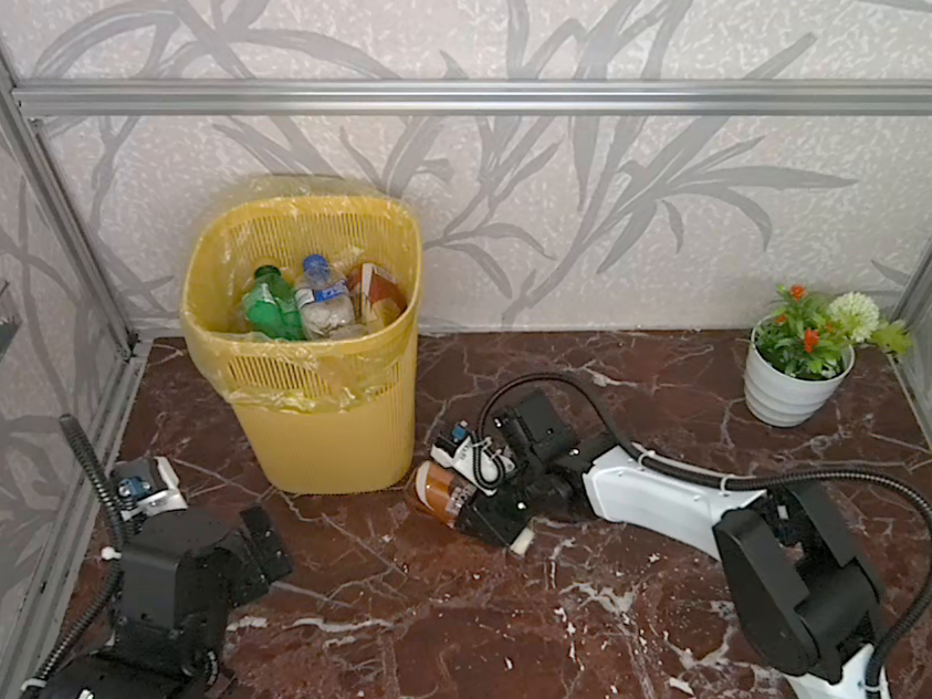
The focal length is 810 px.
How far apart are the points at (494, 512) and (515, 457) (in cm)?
8.7
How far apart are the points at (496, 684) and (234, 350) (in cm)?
45.6
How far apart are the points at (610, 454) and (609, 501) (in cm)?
4.9
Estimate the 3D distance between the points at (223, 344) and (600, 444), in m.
0.383
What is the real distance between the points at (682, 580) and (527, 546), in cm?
18.9
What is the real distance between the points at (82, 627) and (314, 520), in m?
0.493
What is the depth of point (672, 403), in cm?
116.6
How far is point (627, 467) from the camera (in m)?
0.730
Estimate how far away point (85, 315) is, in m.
1.185
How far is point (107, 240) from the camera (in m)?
1.130
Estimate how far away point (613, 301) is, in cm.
123.0
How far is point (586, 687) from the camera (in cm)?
89.2
